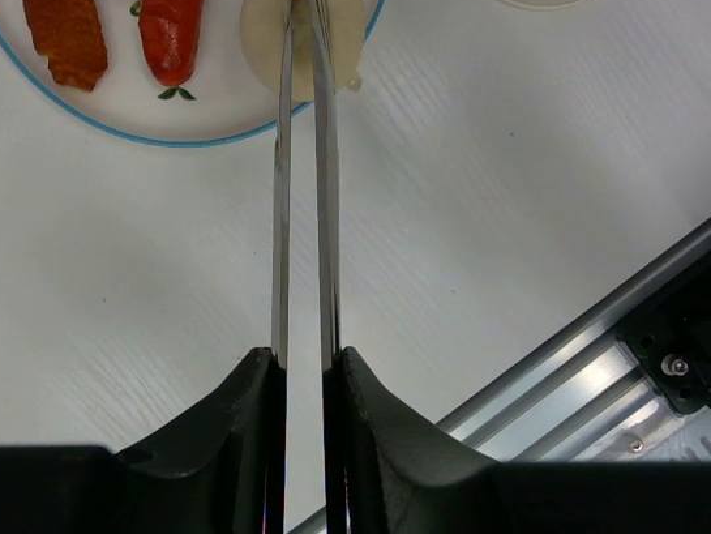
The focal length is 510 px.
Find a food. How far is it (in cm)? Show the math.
Pixel: (60, 9)
Endpoints: (32, 41), (101, 26)
Size in pixels = √((101 − 32)² + (41 − 26)²) = 71 px
Actual size ≈ 3.2 cm
Depth = focal length × actual size / size in pixels = 510 × 3.2 / 71 = 23.0 cm
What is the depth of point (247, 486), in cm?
9.3
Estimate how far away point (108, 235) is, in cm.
28.0
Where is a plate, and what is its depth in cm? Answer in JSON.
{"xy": [234, 110], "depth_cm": 26.1}
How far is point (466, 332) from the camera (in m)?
0.294
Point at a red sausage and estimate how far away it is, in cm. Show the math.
Pixel: (170, 3)
Endpoints: (140, 31), (199, 35)
Size in pixels = √((199 − 140)² + (35 − 31)²) = 59 px
Actual size ≈ 2.7 cm
Depth = focal length × actual size / size in pixels = 510 × 2.7 / 59 = 23.3 cm
